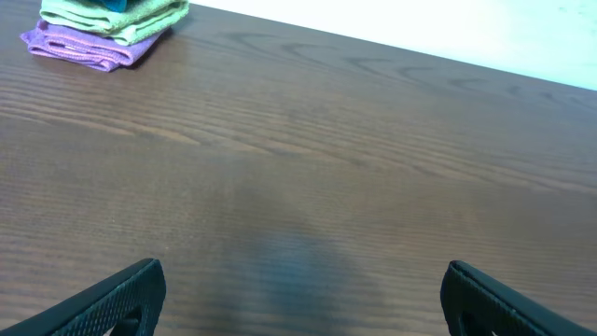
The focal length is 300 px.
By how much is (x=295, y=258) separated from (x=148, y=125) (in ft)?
0.67

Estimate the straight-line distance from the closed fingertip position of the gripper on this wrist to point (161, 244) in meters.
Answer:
0.17

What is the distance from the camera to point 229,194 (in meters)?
0.28

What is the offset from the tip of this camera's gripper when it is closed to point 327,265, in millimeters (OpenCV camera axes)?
(23, 46, 154)

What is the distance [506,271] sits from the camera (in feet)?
0.93

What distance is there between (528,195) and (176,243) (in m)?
0.40

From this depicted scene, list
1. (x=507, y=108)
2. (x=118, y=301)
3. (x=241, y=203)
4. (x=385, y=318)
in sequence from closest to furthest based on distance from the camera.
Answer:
(x=118, y=301) < (x=385, y=318) < (x=241, y=203) < (x=507, y=108)

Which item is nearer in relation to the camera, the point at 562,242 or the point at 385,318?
the point at 385,318

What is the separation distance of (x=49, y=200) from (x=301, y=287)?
20.8cm

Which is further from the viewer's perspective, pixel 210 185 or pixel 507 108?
pixel 507 108

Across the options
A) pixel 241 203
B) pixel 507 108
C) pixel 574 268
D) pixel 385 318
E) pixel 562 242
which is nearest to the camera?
pixel 385 318

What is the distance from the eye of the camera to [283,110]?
379mm

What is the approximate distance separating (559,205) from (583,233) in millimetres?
39

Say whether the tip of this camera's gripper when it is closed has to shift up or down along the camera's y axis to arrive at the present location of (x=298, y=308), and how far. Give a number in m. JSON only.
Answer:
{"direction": "down", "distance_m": 0.068}

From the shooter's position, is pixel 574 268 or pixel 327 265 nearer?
pixel 327 265

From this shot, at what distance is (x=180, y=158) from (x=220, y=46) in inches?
9.35

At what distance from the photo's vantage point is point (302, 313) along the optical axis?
0.22m

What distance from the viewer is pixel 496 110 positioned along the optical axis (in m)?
0.51

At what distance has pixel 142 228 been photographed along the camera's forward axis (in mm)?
236

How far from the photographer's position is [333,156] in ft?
1.12

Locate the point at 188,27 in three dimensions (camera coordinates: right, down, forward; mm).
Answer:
(-176, -221, 472)

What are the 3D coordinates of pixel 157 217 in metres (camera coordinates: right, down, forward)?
(-0.117, 0.040, 0.245)

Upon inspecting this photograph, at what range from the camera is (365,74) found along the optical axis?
1.621ft

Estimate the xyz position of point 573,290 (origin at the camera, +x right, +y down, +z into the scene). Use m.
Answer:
(0.258, 0.116, 0.285)

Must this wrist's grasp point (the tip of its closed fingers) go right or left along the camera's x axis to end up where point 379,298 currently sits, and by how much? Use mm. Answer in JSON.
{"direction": "right", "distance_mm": 63}

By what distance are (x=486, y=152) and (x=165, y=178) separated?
40.4 centimetres

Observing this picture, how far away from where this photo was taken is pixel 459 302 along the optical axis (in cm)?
8.6
